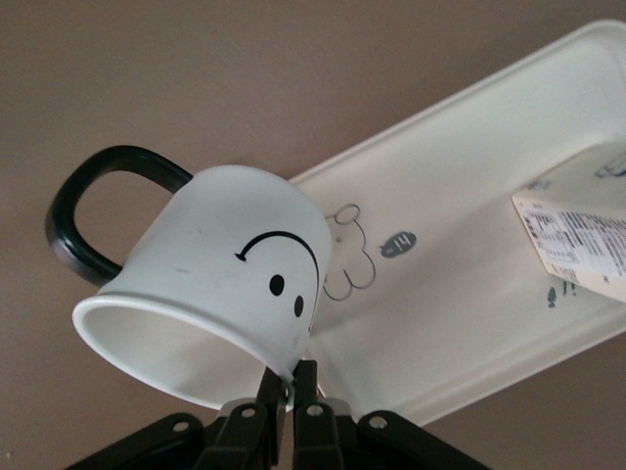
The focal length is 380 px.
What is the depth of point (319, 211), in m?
0.176
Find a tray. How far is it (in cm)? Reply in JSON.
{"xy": [442, 310], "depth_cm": 29.2}
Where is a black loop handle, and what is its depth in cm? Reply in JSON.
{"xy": [70, 247], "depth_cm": 12.4}
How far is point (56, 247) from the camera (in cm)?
12.4
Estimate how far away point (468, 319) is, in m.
0.294
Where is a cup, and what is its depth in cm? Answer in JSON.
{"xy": [209, 303], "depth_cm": 12.0}
